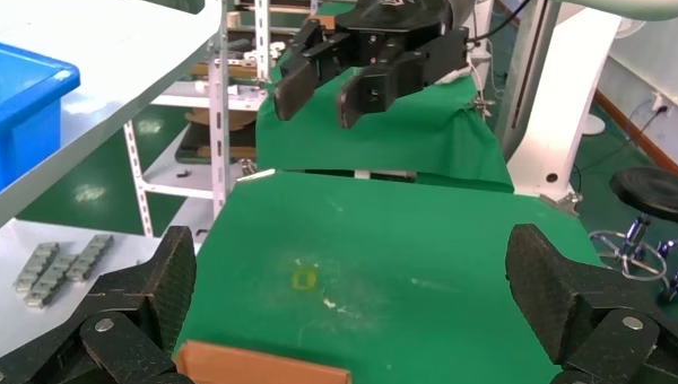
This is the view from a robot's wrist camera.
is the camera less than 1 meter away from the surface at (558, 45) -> no
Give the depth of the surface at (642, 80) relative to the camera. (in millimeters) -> That's 3218 millimeters.
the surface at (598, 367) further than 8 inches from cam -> no
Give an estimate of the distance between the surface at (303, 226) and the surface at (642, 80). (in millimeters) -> It's about 3225 millimeters.
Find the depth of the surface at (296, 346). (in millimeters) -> Its depth is about 580 millimeters.
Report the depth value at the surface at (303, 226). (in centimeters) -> About 78.8 centimeters.
